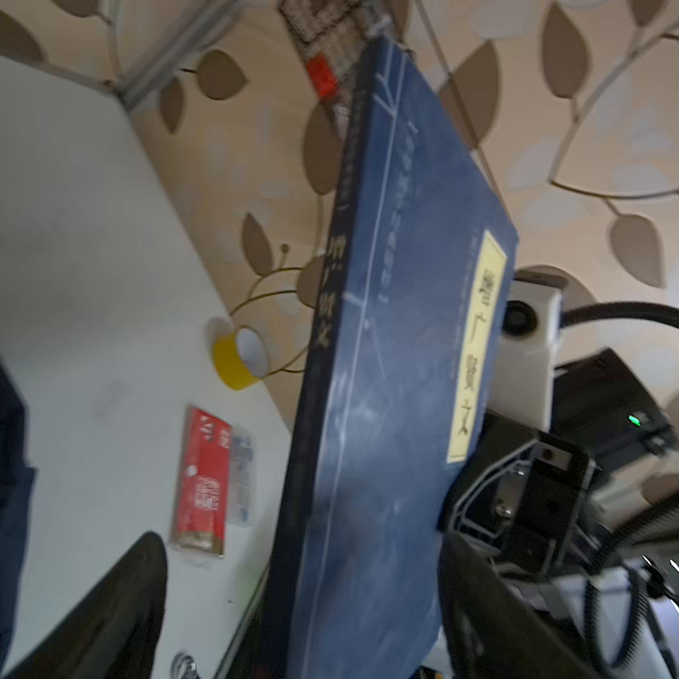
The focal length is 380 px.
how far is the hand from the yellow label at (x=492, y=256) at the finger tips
14.0 centimetres
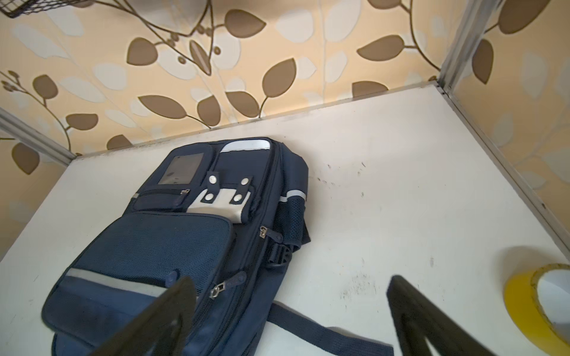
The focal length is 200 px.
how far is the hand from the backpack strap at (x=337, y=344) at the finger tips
25.5 centimetres
